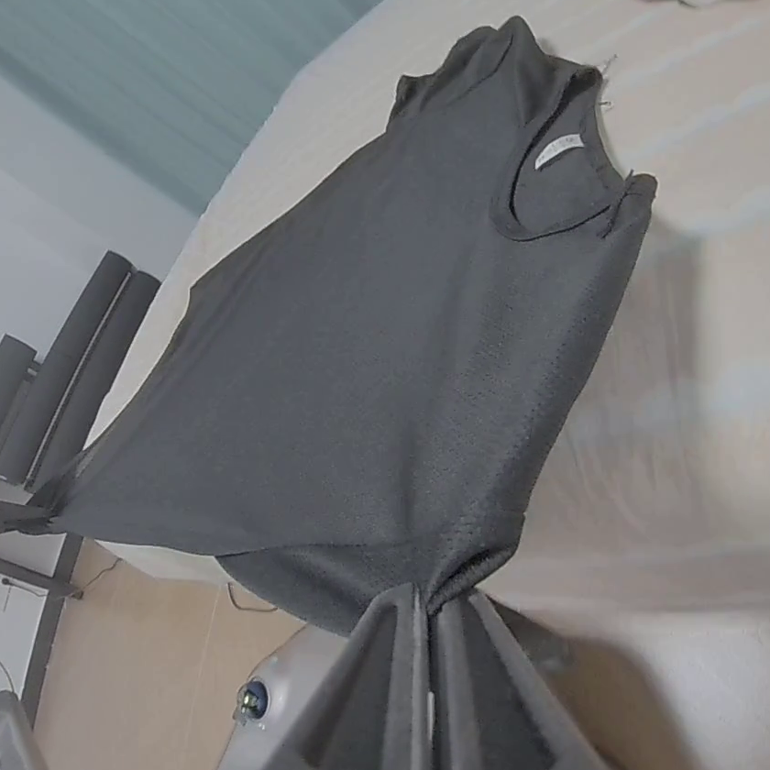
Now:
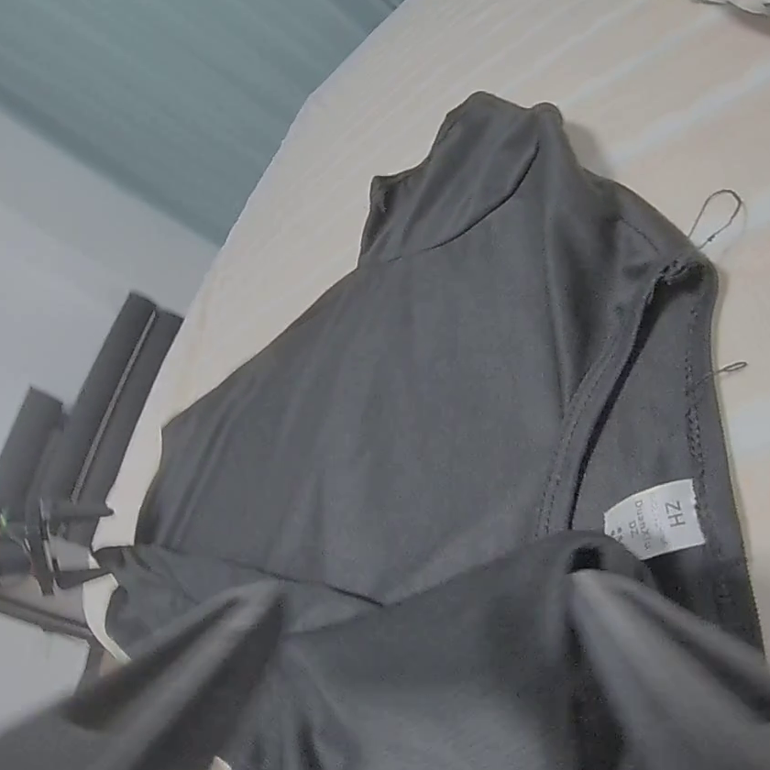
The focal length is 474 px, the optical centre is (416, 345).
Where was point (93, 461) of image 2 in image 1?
[64, 412]
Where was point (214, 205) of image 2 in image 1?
[199, 178]
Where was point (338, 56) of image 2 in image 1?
[329, 39]
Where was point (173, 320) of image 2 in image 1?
[149, 279]
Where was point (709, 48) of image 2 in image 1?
[612, 12]
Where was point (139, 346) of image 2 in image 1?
[114, 303]
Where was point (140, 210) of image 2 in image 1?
[124, 174]
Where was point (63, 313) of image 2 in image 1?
[42, 268]
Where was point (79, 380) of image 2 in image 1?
[53, 332]
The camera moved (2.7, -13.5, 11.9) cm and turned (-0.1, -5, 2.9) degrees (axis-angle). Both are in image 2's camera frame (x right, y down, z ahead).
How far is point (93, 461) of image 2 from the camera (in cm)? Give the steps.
Match in image 1: (64, 412)
Lens distortion: too large to triangulate
Depth by eye ≈ 171.5 cm
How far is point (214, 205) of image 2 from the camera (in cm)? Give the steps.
Match in image 1: (199, 178)
Lens distortion: too large to triangulate
Depth by eye ≈ 231.3 cm
